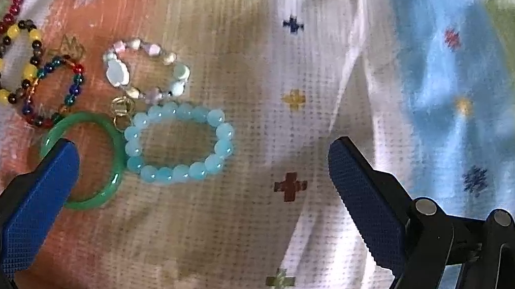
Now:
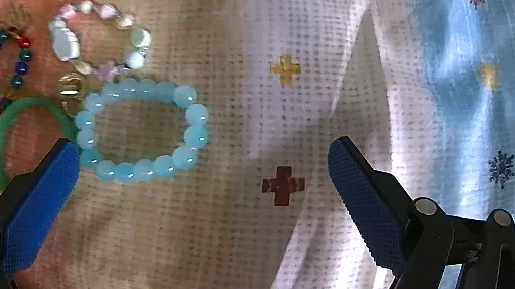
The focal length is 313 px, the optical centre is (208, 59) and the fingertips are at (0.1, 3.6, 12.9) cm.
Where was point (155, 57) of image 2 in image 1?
[192, 87]
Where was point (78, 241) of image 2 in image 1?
[117, 233]
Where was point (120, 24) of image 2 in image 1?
[165, 60]
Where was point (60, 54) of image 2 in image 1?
[113, 81]
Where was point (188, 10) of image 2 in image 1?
[220, 53]
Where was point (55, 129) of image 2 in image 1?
[104, 140]
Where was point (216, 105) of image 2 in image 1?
[239, 125]
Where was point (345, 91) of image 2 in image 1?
[339, 117]
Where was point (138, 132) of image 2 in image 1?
[176, 145]
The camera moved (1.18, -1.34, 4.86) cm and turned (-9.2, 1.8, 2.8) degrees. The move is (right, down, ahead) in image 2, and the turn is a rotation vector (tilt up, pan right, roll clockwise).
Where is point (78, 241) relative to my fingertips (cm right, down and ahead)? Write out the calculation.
Match in image 1: (117, 233)
Lens distortion: too large to triangulate
Depth ~ 14.0 cm
Right of the camera ~ -7.1 cm
Down from the camera ~ 10.1 cm
From the fingertips = (right, down, depth) - fingertips = (-7.1, 10.1, 14.0) - (0.1, 3.6, 12.9) = (-7.2, 6.5, 1.1) cm
Would closing now pinch that exact spot? no
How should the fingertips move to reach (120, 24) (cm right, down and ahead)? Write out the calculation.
Match in image 1: (165, 60)
Lens distortion: too large to triangulate
Depth ~ 17.9 cm
Right of the camera ~ -5.2 cm
Down from the camera ~ -2.0 cm
From the fingertips = (right, down, depth) - fingertips = (-5.2, -2.0, 17.9) - (0.1, 3.6, 12.9) = (-5.3, -5.6, 5.0) cm
Would closing now pinch that exact spot? no
